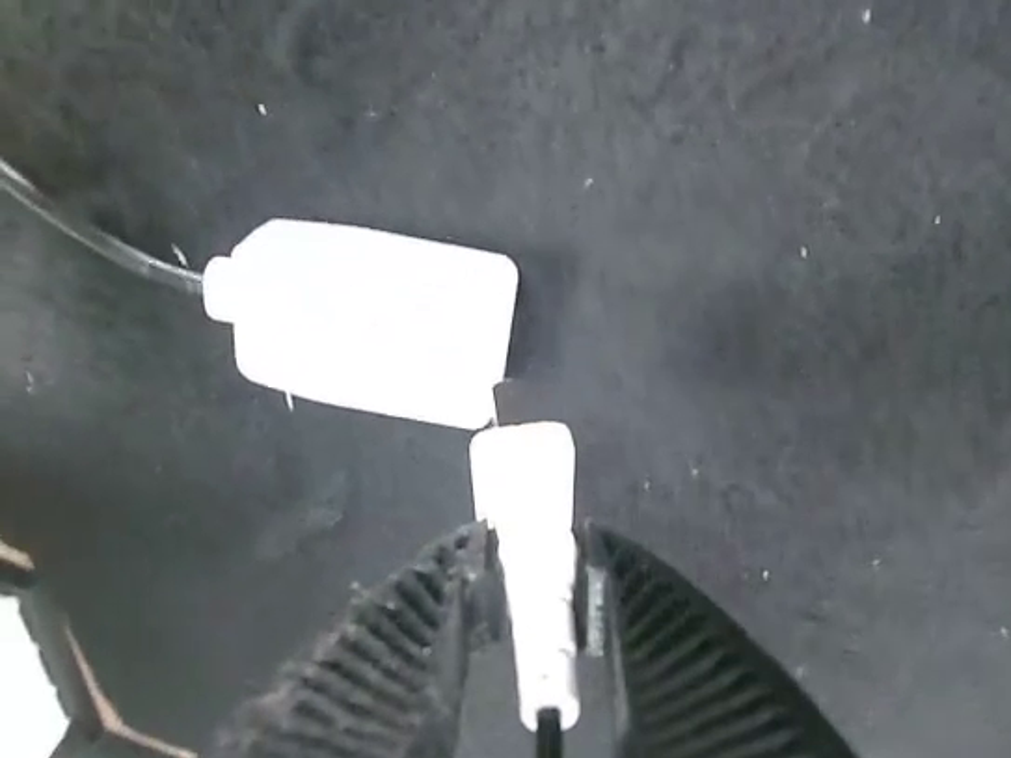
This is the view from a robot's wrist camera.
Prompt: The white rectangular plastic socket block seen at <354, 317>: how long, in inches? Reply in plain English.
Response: A ruler laid along the white rectangular plastic socket block seen at <354, 317> would read about 2.1 inches.

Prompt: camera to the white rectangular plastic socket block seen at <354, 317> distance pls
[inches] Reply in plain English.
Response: The distance from the camera to the white rectangular plastic socket block seen at <354, 317> comes out to 5.8 inches.

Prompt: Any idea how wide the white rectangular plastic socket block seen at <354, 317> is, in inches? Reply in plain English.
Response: The white rectangular plastic socket block seen at <354, 317> has a width of 1.3 inches.

